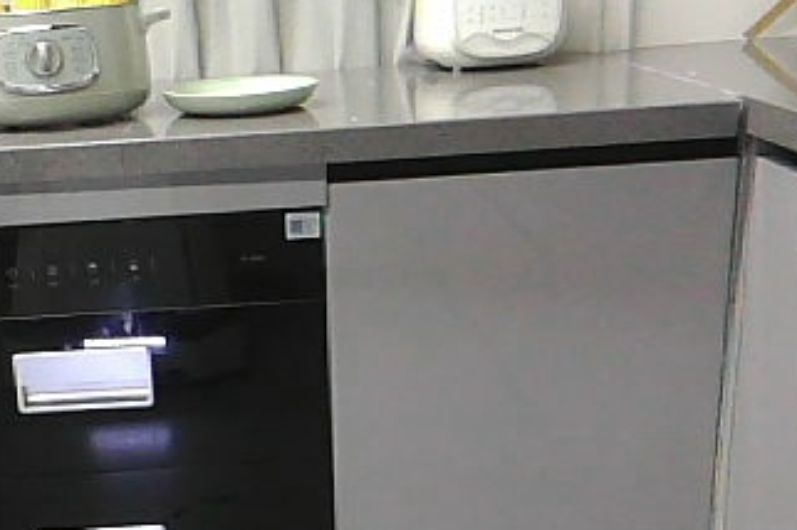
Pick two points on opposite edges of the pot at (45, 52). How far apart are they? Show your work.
Real size ≈ 12.5 cm
Edges: (43, 12), (51, 123)
Apparent size = √((51 − 43)² + (123 − 12)²) = 111 px
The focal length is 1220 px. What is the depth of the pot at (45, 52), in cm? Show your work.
Depth = focal length × real size / apparent size = 1220 × 12.5 / 111 = 137.4 cm
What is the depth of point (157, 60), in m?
1.96
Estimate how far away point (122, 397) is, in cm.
148.1
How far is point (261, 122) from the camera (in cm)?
142.6
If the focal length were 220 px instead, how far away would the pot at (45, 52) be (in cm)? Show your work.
Depth = focal length × real size / apparent size = 220 × 12.5 / 111 = 24.8 cm
